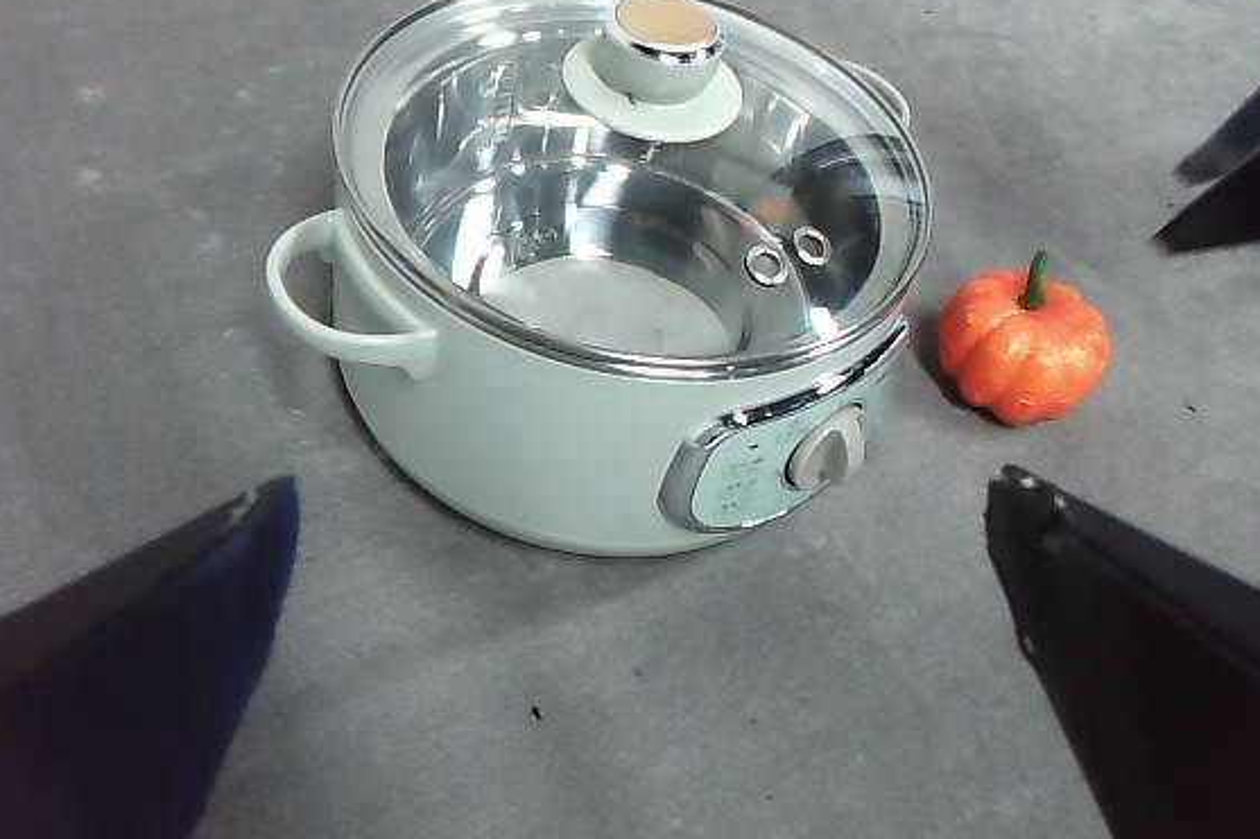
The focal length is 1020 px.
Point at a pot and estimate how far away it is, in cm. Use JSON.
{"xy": [623, 234], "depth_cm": 52.6}
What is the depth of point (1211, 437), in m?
0.546
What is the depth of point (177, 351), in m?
0.478
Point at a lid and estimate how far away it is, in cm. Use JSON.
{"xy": [627, 177], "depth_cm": 50.1}
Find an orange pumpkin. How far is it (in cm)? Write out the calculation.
Pixel: (1025, 347)
Endpoints: (968, 283), (1075, 403)
Size in the image = √((1075 - 968)² + (403 - 283)²) = 161 px
True size ≈ 7.8 cm
Depth = focal length × true size / size in the image = 1020 × 7.8 / 161 = 49.4 cm
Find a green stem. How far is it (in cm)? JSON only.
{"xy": [1034, 297], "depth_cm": 51.1}
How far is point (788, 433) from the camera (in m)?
0.372
